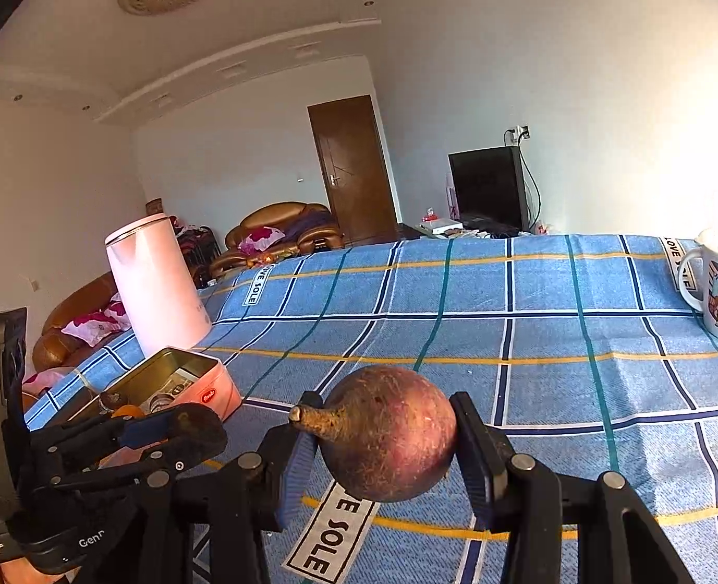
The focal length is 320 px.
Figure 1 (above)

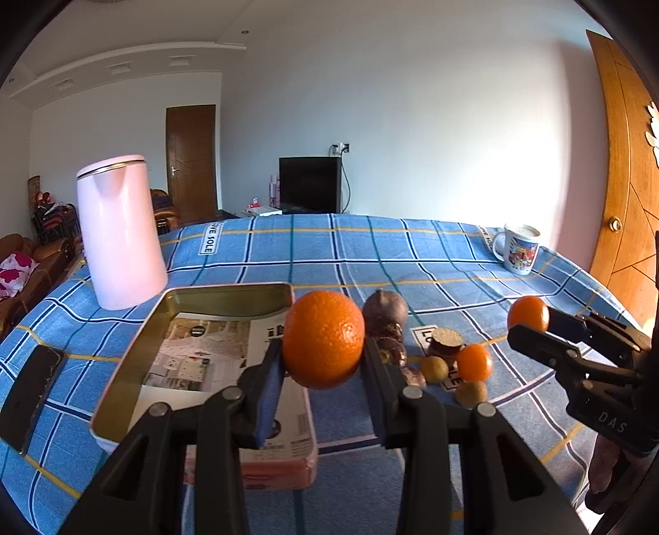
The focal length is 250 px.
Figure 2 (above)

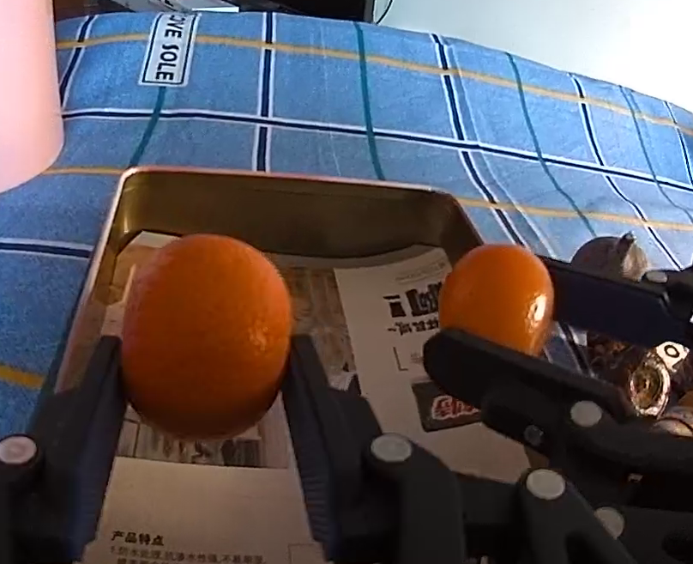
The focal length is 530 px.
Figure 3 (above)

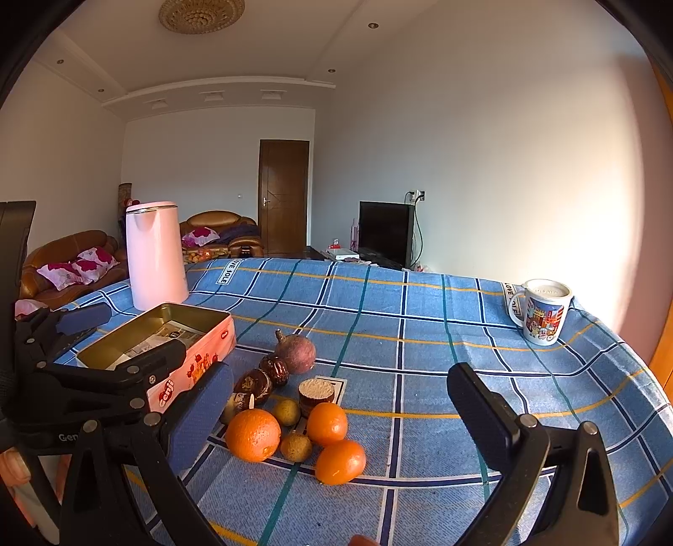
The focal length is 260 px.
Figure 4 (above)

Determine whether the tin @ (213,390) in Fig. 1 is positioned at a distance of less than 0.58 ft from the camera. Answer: no
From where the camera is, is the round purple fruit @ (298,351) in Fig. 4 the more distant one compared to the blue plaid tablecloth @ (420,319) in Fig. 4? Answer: no
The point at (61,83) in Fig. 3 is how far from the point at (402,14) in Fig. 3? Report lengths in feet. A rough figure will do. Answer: 5 ft
